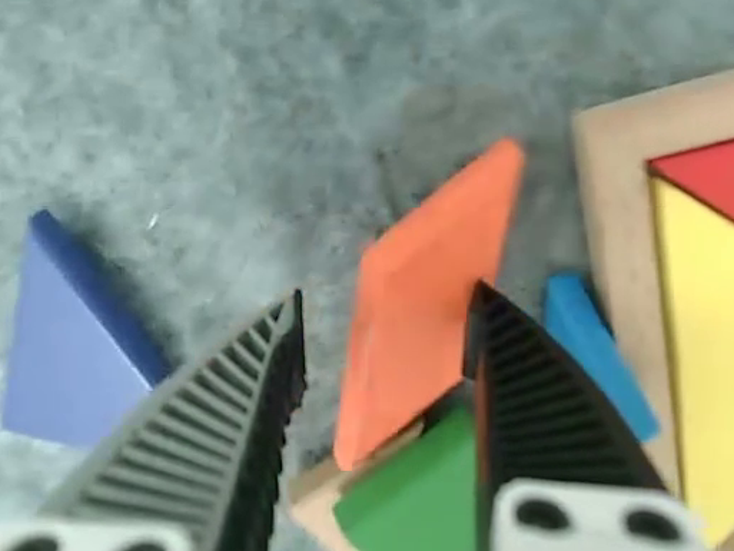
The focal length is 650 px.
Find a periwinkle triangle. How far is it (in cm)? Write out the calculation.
Pixel: (69, 359)
Edges: (77, 445), (104, 264)
Apparent size = √((104 - 77)² + (445 - 264)²) = 183 px
Physical size ≈ 3.5 cm
Depth = focal length · physical size / apparent size = 650 · 3.5 / 183 = 12.4 cm
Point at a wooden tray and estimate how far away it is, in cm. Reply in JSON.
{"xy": [610, 216], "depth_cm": 10.7}
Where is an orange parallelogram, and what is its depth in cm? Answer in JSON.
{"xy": [418, 246], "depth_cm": 10.1}
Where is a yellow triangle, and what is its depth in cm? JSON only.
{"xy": [733, 359], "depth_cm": 11.6}
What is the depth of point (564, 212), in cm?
11.6
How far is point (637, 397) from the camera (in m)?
0.11
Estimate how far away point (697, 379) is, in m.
0.12
